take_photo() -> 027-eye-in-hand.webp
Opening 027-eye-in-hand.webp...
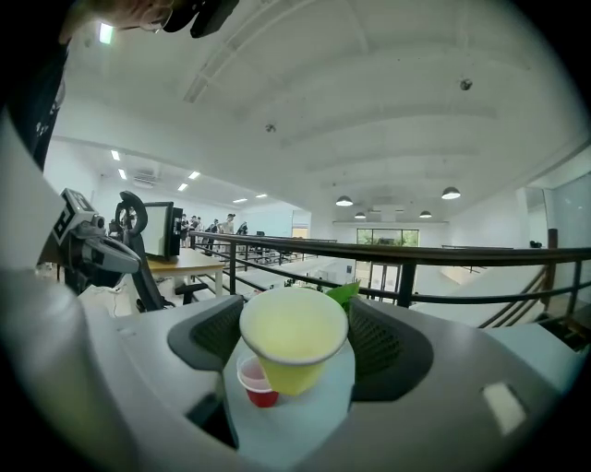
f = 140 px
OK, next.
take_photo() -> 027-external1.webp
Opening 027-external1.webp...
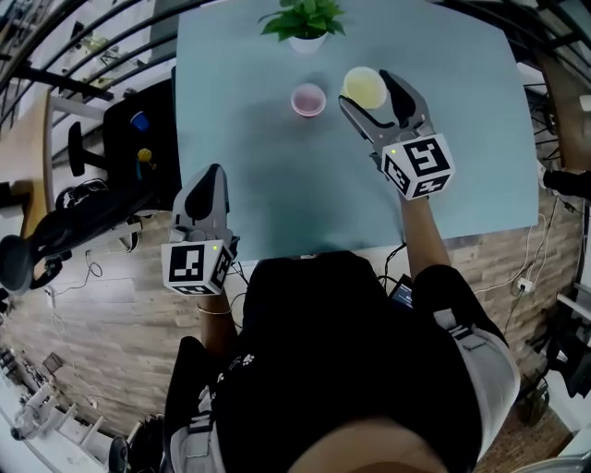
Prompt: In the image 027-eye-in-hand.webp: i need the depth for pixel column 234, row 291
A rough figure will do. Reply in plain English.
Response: Close to 130cm.

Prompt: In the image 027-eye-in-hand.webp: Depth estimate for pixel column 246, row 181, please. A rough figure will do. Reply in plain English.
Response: 334cm, roughly.

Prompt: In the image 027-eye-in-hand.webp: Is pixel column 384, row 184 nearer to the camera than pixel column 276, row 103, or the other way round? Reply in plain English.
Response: Pixel column 276, row 103 is closer.

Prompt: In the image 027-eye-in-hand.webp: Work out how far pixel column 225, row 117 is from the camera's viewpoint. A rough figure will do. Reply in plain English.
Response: 236cm from the camera.

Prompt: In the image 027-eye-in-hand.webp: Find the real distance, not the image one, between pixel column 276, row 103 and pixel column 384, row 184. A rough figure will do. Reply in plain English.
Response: They're about 485cm apart.

